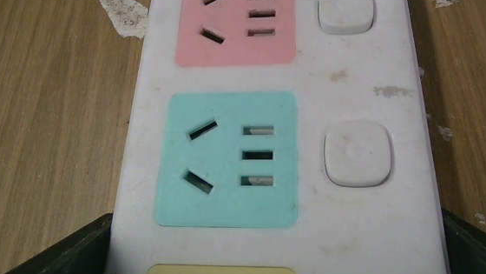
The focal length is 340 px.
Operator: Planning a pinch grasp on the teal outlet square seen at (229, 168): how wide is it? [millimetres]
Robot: 33 mm
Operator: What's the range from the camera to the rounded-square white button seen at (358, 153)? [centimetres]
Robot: 7.9 cm
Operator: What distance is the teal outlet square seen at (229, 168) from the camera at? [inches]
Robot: 3.2 in
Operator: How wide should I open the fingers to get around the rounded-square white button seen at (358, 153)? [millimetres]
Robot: 15 mm
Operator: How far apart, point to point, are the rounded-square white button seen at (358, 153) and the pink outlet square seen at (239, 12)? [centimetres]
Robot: 5.2 cm
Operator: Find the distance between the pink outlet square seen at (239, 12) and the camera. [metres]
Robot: 0.099 m
